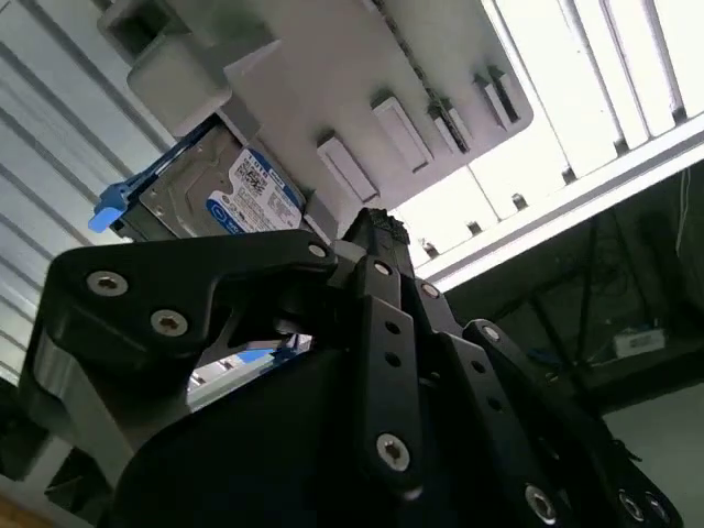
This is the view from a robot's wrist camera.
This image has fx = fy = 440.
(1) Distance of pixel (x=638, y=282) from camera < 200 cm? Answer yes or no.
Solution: yes
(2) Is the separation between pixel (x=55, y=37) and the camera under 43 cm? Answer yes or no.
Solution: yes
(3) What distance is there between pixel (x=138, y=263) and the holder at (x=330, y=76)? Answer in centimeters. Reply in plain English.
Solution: The vector from pixel (x=138, y=263) to the holder at (x=330, y=76) has a length of 23.9 cm.
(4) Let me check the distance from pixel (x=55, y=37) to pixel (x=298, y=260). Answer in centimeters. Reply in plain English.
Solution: As the crow flies, pixel (x=55, y=37) to pixel (x=298, y=260) is 29.2 cm.
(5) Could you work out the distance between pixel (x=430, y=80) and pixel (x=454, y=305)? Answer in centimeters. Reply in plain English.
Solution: Pixel (x=430, y=80) and pixel (x=454, y=305) are 117.6 cm apart.
